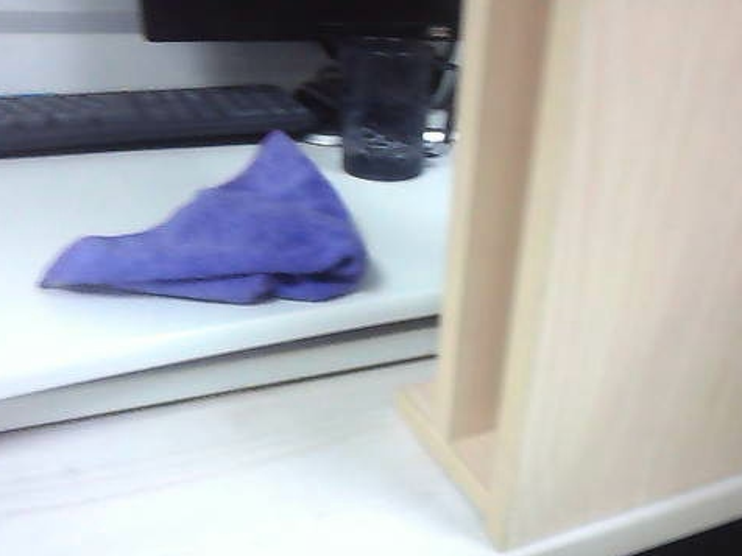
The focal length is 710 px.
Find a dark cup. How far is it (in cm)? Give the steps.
Location: (385, 70)
Opposite edges: (343, 109), (426, 109)
Size in the image = 426 − 343 = 83 px
Physical size ≈ 6.6 cm
Distance = focal length × physical size ÷ size in the image = 710 × 6.6 ÷ 83 = 56.5 cm
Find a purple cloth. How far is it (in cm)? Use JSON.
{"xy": [257, 237], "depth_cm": 38.8}
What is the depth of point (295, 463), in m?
0.37
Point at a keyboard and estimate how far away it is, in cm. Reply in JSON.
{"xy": [36, 123], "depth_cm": 57.1}
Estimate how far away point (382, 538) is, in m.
0.33
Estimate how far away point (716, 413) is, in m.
0.35
